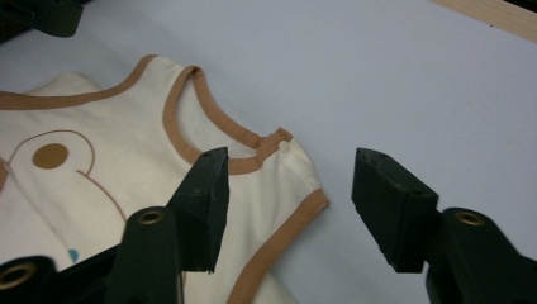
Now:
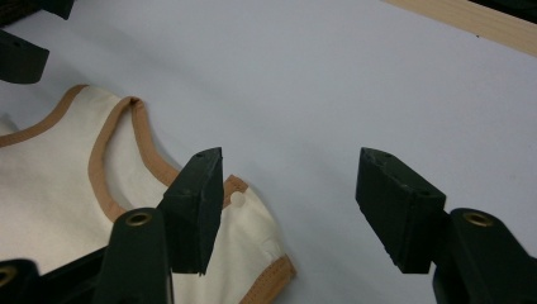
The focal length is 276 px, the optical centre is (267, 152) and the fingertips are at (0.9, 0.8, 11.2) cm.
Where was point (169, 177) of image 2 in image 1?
[229, 128]
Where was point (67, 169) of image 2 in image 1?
[147, 119]
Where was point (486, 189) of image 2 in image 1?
[486, 153]
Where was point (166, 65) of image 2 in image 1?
[219, 42]
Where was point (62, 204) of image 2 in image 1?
[146, 145]
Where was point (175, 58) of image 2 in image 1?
[227, 36]
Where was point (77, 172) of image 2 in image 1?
[154, 122]
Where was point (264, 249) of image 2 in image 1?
[307, 182]
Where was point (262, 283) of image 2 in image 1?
[306, 204]
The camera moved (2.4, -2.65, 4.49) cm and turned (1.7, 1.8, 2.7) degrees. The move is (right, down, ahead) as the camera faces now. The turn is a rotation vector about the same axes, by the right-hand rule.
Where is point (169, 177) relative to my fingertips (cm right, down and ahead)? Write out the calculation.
Same point in image 1: (229, 128)
Lens distortion: small
With the camera's turn undone = (229, 128) rotated by (-1.7, -1.8, -2.7) degrees = (219, 138)
Parallax in x = 219 - 169 = 50 px
Pixels from centre = 219 - 267 = -48 px
Depth = (focal length × move right - pixels from centre × move ahead) / parallax = (276 × 2.4 - (-48) × 4.49) / 50 = (662.4 - (-215.52)) / 50 = 877.92 / 50 = 17.6 cm
Right of the camera = (x - centre x) × depth / focal length = (169 - 267) × 17.6 / 276 = -6.2 cm
Down from the camera = (y - centre y) × depth / focal length = (177 - 152) × 17.6 / 276 = 1.6 cm
Offset = (right, down, depth) - fingertips = (-6.2, 1.6, 17.6) - (0.9, 0.8, 11.2) = (-7.1, 0.8, 6.4) cm
Would closing now pinch that exact spot? no
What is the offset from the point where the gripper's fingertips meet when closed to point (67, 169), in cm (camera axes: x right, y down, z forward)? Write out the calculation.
Same point in image 1: (147, 119)
Lens distortion: small
With the camera's turn undone = (147, 119) rotated by (-1.7, -1.8, -2.7) degrees = (136, 133)
Parallax in x = 136 - 67 = 69 px
Pixels from centre = 136 - 267 = -131 px
Depth = (focal length × move right - pixels from centre × move ahead) / parallax = (276 × 2.4 - (-131) × 4.49) / 69 = (662.4 - (-588.19)) / 69 = 1250.59 / 69 = 18.1 cm
Right of the camera = (x - centre x) × depth / focal length = (67 - 267) × 18.1 / 276 = -13.1 cm
Down from the camera = (y - centre y) × depth / focal length = (169 - 152) × 18.1 / 276 = 1.1 cm
Offset = (right, down, depth) - fingertips = (-13.1, 1.1, 18.1) - (0.9, 0.8, 11.2) = (-14.0, 0.3, 6.9) cm
Would closing now pinch that exact spot? no
